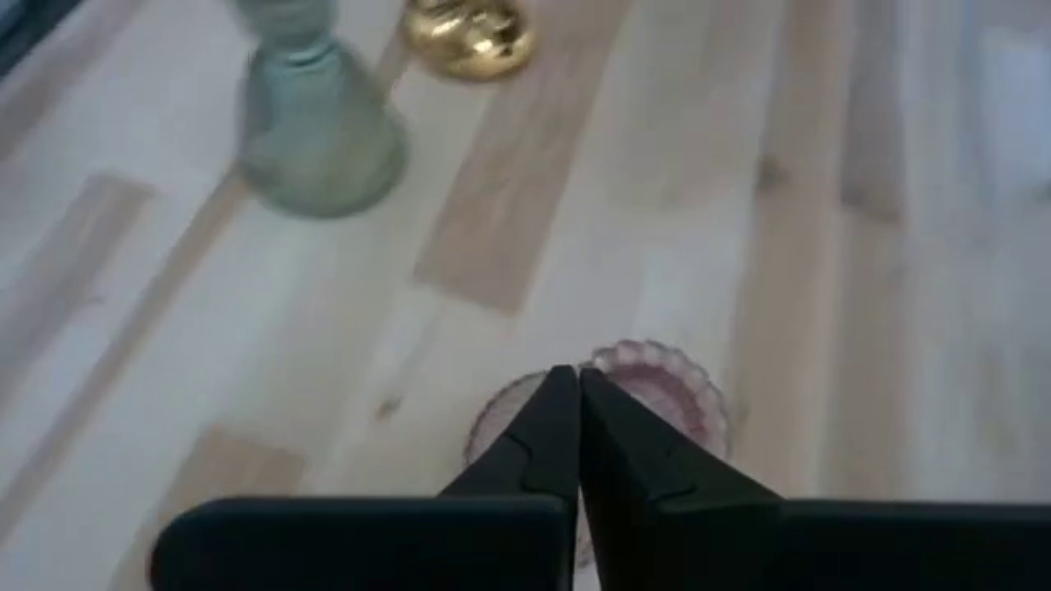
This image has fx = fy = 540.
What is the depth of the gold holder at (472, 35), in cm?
26.1
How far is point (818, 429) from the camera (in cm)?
21.3
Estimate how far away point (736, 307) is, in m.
0.228
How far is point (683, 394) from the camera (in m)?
0.209
